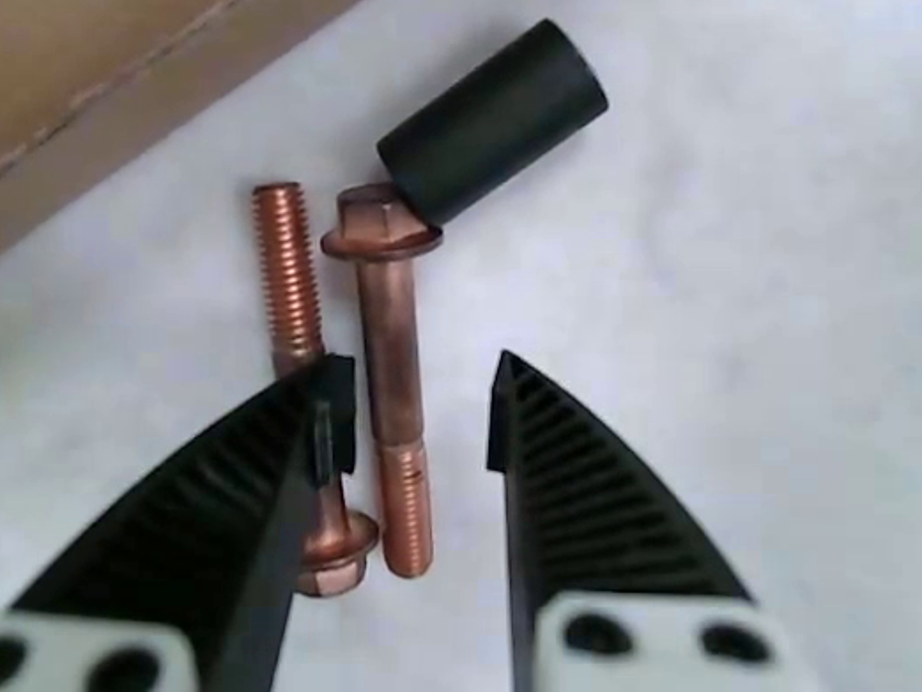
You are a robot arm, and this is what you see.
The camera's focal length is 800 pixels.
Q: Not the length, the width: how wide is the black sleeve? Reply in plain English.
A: Best guess: 1.8cm.
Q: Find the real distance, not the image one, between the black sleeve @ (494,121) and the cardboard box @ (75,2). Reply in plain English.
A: They're about 8.2cm apart.
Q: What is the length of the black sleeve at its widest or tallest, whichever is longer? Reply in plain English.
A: Somewhere around 3.6cm.
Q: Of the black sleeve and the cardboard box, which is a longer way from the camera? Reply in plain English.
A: The cardboard box is more distant.
